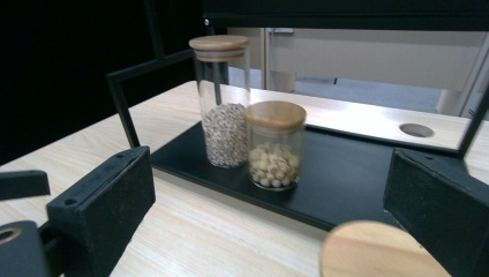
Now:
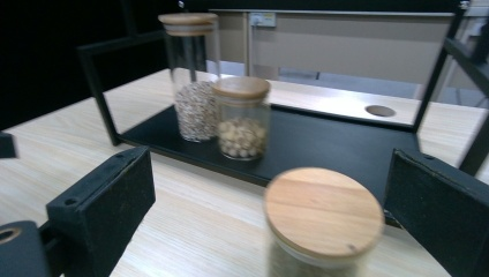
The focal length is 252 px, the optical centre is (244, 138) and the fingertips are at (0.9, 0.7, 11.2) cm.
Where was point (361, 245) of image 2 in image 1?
out of view
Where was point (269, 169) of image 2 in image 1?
[303, 201]
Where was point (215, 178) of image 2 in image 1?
[246, 210]
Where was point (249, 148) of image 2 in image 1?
[282, 178]
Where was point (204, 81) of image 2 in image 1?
[233, 103]
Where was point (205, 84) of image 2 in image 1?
[234, 108]
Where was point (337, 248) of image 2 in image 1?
out of view
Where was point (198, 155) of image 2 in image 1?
[229, 184]
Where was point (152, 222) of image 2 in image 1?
[184, 261]
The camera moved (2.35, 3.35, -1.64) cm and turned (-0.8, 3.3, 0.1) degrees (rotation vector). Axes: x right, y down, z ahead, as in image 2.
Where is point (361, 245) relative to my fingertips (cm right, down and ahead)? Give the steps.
In image 1: out of view, so can't triangulate
Depth by eye ≈ 14.5 cm
Right of the camera = (x − centre x) × depth / focal length = (361 − 244) × 14.5 / 252 = 6.7 cm
Down from the camera = (y − centre y) × depth / focal length = (245 − 138) × 14.5 / 252 = 6.2 cm
From the fingertips = (right, down, depth) − fingertips = (6.7, 6.2, 14.5) − (0.9, 0.7, 11.2) = (5.8, 5.5, 3.3) cm
Is that point where the fingertips would close? no
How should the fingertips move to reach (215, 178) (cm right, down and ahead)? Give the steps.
In image 1: (246, 210)
Lens distortion: small
With the camera's turn undone = (246, 210) rotated by (0.8, -3.3, -0.1) degrees = (232, 206)
Parallax in y = 206 − 178 = 28 px
Pixels from centre = 206 − 138 = 68 px
Depth = (focal length × move down − pixels from centre × move ahead) / parallax = (252 × 3.35 − 68 × (-1.64)) / 28 = (844.2 − (-111.52)) / 28 = 955.72 / 28 = 34.1 cm
Right of the camera = (x − centre x) × depth / focal length = (215 − 244) × 34.1 / 252 = -3.9 cm
Down from the camera = (y − centre y) × depth / focal length = (178 − 138) × 34.1 / 252 = 5.4 cm
From the fingertips = (right, down, depth) − fingertips = (-3.9, 5.4, 34.1) − (0.9, 0.7, 11.2) = (-4.8, 4.7, 22.9) cm
Is that point where the fingertips would close? no
